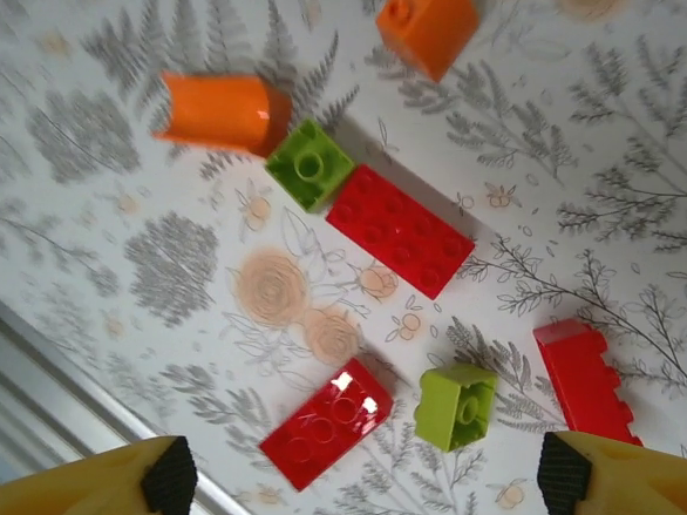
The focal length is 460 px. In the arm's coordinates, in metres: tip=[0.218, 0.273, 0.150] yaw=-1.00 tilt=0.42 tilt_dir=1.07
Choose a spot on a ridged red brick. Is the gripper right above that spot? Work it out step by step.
Ridged red brick: at (587, 381)
Going straight down, the gripper lands at: (421, 333)
Error right in the image ~ 0.069 m
Error up in the image ~ -0.012 m
Image right, in the arm's axes = (cos(yaw), sin(yaw)) = (cos(-1.00), sin(-1.00)) = (0.540, -0.841)
Image up, in the arm's axes = (-sin(yaw), cos(yaw)) = (0.841, 0.540)
Move = error right * image right + error up * image up = 0.069 * (0.540, -0.841) + (-0.012) * (0.841, 0.540) = (0.027, -0.065) m
Target = tip + move = (0.218, 0.273) + (0.027, -0.065) = (0.245, 0.208) m
Distance to move = sqrt(0.027**2 + (-0.065)**2) = 0.070 m
Lined up (within 0.02 m)? 0.070 >= 0.02, so no
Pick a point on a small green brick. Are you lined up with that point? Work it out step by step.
Small green brick: at (308, 164)
Going straight down, the gripper lands at: (421, 333)
Error right in the image ~ -0.050 m
Error up in the image ~ 0.082 m
Image right, in the arm's axes = (cos(yaw), sin(yaw)) = (cos(-1.00), sin(-1.00)) = (0.540, -0.841)
Image up, in the arm's axes = (-sin(yaw), cos(yaw)) = (0.841, 0.540)
Move = error right * image right + error up * image up = -0.050 * (0.540, -0.841) + 0.082 * (0.841, 0.540) = (0.042, 0.086) m
Target = tip + move = (0.218, 0.273) + (0.042, 0.086) = (0.260, 0.359) m
Distance to move = sqrt(0.042**2 + 0.086**2) = 0.096 m
Lined up (within 0.02 m)? 0.096 >= 0.02, so no
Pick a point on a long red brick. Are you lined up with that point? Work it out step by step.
Long red brick: at (400, 229)
Going straight down, the gripper lands at: (421, 333)
Error right in the image ~ -0.008 m
Error up in the image ~ 0.051 m
Image right, in the arm's axes = (cos(yaw), sin(yaw)) = (cos(-1.00), sin(-1.00)) = (0.540, -0.841)
Image up, in the arm's axes = (-sin(yaw), cos(yaw)) = (0.841, 0.540)
Move = error right * image right + error up * image up = -0.008 * (0.540, -0.841) + 0.051 * (0.841, 0.540) = (0.039, 0.034) m
Target = tip + move = (0.218, 0.273) + (0.039, 0.034) = (0.257, 0.307) m
Distance to move = sqrt(0.039**2 + 0.034**2) = 0.052 m
Lined up (within 0.02 m)? 0.052 >= 0.02, so no
